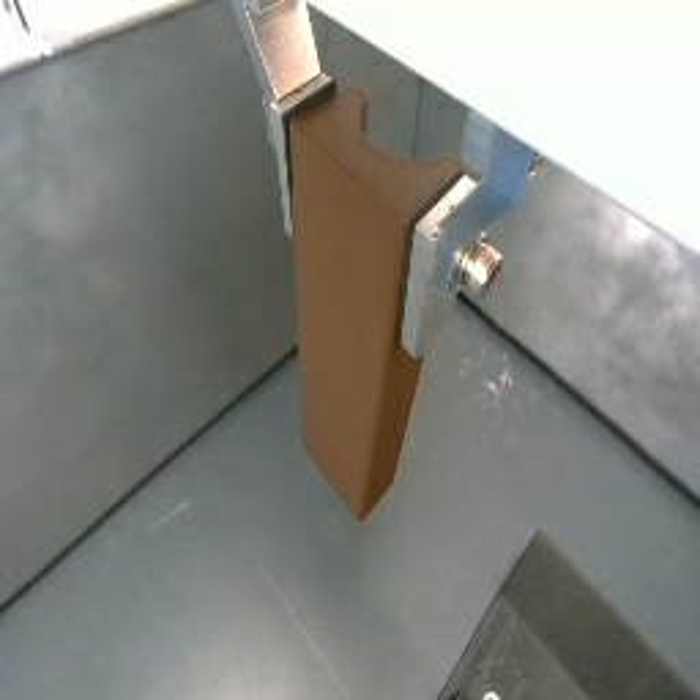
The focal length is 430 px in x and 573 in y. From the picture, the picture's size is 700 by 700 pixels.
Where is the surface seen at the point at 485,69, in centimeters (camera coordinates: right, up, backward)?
(2.5, 3.7, -7.4)

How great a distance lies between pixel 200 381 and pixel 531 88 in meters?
0.289

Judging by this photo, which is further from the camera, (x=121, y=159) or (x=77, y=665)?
(x=121, y=159)

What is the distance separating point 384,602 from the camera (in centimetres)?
27.4

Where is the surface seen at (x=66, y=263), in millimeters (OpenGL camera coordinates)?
(-177, 42, -272)

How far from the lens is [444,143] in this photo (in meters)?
0.412

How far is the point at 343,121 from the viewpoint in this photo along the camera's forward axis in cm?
12.4

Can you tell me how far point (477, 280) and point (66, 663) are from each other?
0.949 feet

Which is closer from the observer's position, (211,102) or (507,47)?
(507,47)

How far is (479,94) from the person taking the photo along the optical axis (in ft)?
0.252

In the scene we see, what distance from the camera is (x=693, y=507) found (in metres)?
0.313

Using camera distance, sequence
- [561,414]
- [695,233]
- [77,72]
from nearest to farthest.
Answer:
1. [695,233]
2. [77,72]
3. [561,414]

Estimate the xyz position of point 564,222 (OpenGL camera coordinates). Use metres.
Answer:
(0.188, 0.080, -0.357)

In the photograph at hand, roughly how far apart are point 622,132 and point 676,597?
32.2 cm

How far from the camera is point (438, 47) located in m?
0.079

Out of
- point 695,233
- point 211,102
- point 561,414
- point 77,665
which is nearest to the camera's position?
point 695,233

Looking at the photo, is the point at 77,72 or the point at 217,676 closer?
the point at 217,676

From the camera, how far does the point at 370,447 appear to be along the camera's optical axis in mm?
176

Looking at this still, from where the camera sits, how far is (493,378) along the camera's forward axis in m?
0.363

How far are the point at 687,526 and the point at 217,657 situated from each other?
33.2 cm

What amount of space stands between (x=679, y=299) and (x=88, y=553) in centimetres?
44.3

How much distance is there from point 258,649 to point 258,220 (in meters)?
0.230

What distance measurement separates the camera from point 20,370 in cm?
26.0
